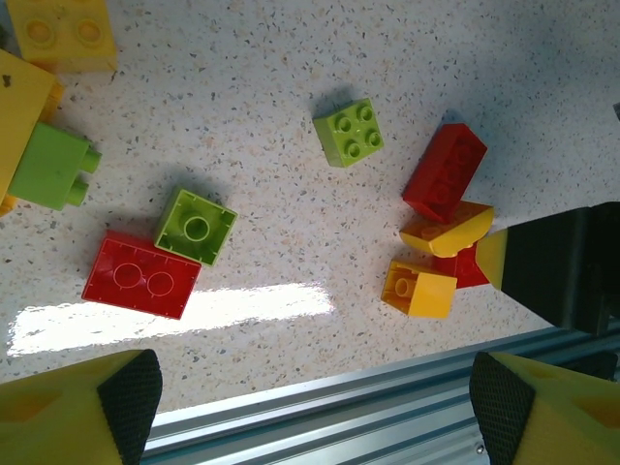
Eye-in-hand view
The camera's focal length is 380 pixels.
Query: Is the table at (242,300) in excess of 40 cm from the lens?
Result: No
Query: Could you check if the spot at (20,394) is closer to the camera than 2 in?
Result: No
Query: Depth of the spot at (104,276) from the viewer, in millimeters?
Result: 180 mm
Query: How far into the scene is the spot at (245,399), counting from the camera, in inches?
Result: 10.1 in
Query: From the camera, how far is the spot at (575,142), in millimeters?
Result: 352 mm
